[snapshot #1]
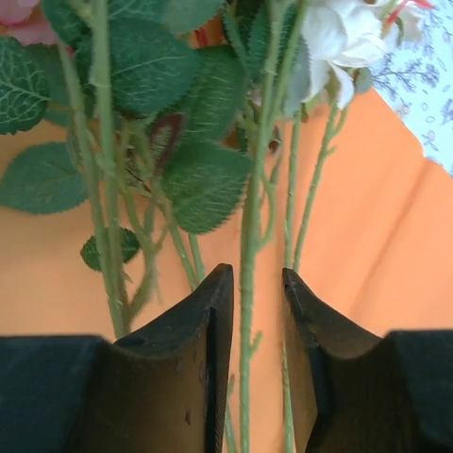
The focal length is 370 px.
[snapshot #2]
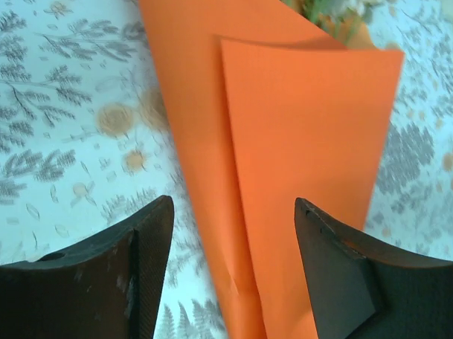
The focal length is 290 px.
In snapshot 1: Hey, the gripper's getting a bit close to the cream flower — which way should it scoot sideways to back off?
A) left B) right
A) left
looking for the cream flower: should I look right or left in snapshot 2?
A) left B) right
A) left
